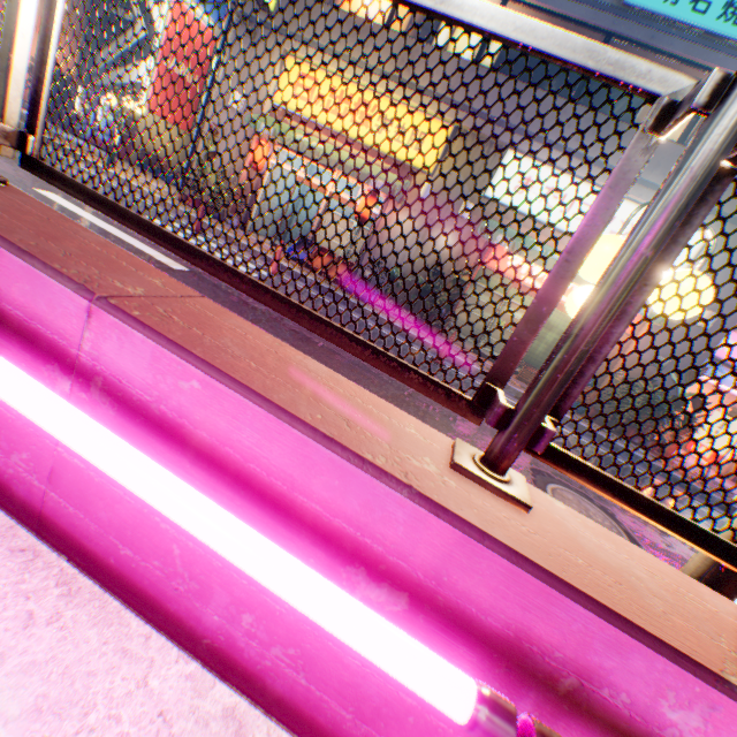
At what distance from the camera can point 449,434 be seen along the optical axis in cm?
492

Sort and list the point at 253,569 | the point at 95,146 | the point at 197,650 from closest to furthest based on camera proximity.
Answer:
1. the point at 253,569
2. the point at 197,650
3. the point at 95,146

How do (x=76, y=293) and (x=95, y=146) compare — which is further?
(x=95, y=146)

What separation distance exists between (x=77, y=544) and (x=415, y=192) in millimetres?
11547

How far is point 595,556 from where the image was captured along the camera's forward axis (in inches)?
41.5

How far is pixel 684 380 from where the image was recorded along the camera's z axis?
972 cm

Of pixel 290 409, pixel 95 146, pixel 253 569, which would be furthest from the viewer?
pixel 95 146

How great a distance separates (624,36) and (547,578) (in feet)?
42.4

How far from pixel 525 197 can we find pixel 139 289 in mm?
1349

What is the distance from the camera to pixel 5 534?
1142 mm

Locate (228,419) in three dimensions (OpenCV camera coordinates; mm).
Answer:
(-394, 144, 1037)

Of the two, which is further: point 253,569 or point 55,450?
point 55,450

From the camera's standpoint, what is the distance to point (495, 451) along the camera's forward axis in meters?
1.14

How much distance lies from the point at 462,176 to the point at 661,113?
35.5 feet

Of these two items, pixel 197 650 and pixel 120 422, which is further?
pixel 197 650

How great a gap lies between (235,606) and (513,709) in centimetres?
82

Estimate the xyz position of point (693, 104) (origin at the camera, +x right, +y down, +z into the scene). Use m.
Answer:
(0.78, -0.63, 0.89)

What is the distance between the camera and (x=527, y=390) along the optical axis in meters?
1.10

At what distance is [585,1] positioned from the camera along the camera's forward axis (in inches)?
349

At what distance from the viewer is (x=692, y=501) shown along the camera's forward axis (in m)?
7.84

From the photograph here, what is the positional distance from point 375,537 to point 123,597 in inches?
39.6

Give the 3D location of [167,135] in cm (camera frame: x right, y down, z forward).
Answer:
(-932, -1082, 1709)

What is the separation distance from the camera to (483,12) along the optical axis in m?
1.12
